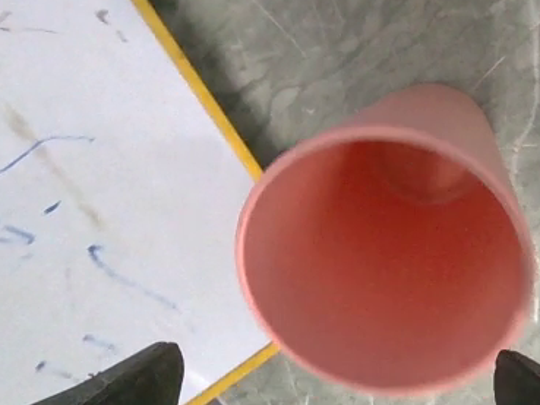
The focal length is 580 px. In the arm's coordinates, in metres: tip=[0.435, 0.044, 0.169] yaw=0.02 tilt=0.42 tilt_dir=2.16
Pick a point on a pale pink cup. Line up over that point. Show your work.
Pale pink cup: at (387, 256)
Spot straight below the gripper: (423, 170)
Error right in the picture ≈ -0.007 m
Error up in the picture ≈ -0.022 m
Picture right, in the arm's axes = (cos(yaw), sin(yaw)) = (cos(0.02), sin(0.02)) = (1.000, 0.020)
Picture up, in the arm's axes = (-sin(yaw), cos(yaw)) = (-0.020, 1.000)
Move = error right × picture right + error up × picture up = -0.007 × (1.000, 0.020) + (-0.022) × (-0.020, 1.000) = (-0.007, -0.022) m
New position = tip + move = (0.435, 0.044) + (-0.007, -0.022) = (0.428, 0.022) m
Distance to move = √((-0.007)² + (-0.022)²) = 0.023 m
Already lined up (within 0.02 m)? 0.023 ≥ 0.02, so no
